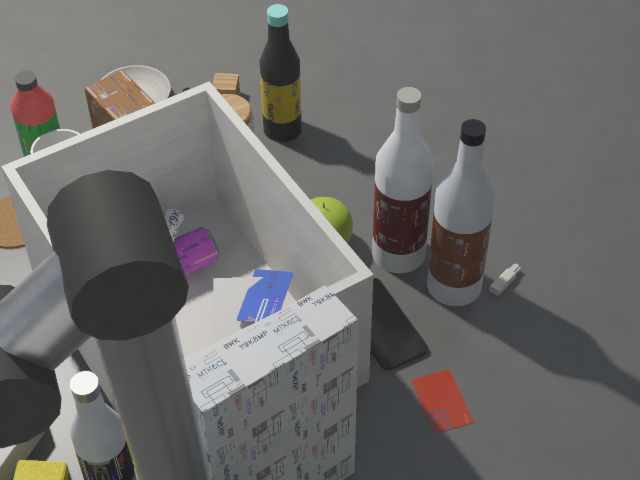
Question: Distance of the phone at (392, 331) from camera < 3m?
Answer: Yes

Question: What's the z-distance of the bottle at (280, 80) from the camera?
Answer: Somewhere near 1.76m.

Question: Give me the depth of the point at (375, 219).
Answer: Its depth is about 1.63m.

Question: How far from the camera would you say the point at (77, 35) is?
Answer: The camera is 2.03m from the point at (77, 35).

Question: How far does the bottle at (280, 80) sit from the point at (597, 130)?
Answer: Somewhere around 0.51m.

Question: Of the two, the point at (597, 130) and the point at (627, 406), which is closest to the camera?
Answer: The point at (627, 406) is closer to the camera.

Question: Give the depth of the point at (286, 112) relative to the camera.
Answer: It's 1.81m away.

